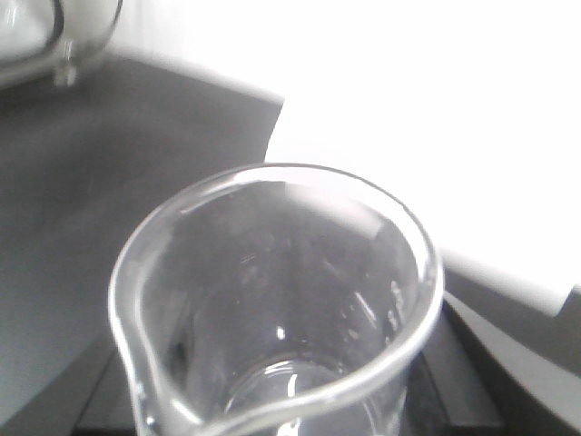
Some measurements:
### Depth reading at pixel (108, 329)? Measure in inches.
14.7 inches

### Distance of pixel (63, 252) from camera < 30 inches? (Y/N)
Y

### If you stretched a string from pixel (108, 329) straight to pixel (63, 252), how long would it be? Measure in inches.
4.9 inches

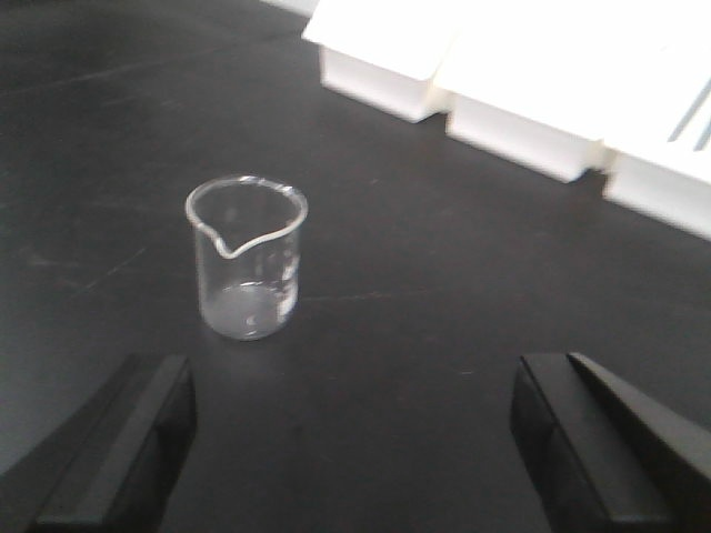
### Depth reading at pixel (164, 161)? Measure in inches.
17.6 inches

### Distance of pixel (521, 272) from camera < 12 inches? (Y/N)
N

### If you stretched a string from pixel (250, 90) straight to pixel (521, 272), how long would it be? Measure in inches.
14.0 inches

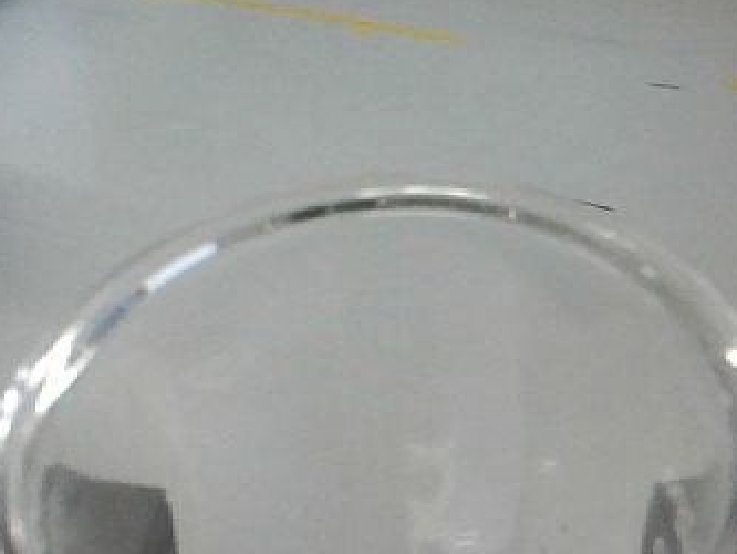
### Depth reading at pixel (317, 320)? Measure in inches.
5.2 inches

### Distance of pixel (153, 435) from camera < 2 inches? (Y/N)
N

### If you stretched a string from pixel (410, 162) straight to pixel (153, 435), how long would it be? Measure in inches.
85.4 inches

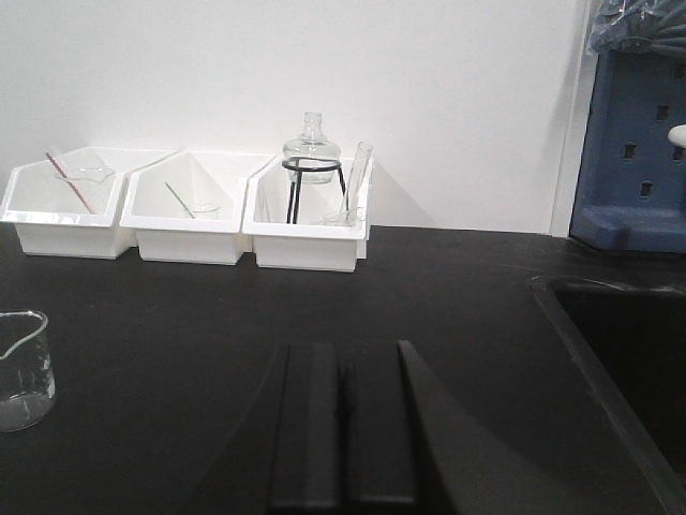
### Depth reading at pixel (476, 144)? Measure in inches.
33.8 inches

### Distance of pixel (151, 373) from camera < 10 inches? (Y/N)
N

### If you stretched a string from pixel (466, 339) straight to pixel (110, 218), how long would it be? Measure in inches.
18.3 inches

